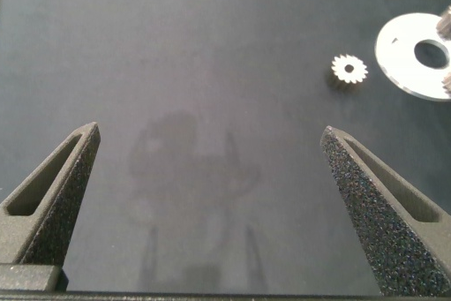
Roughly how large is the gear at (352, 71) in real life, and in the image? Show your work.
True span ≈ 4.4 cm
Edges: (332, 71), (367, 71)
Apparent span = 367 − 332 = 35 px
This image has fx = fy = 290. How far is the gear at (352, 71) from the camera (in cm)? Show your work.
Depth = focal length × true span ÷ apparent span = 290 × 4.4 ÷ 35 = 36.5 cm
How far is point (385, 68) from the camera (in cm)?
38.6
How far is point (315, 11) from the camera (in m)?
0.433
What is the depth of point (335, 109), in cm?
37.2
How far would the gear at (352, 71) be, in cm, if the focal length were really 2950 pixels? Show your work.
Depth = focal length × true span ÷ apparent span = 2950 × 4.4 ÷ 35 = 370.9 cm
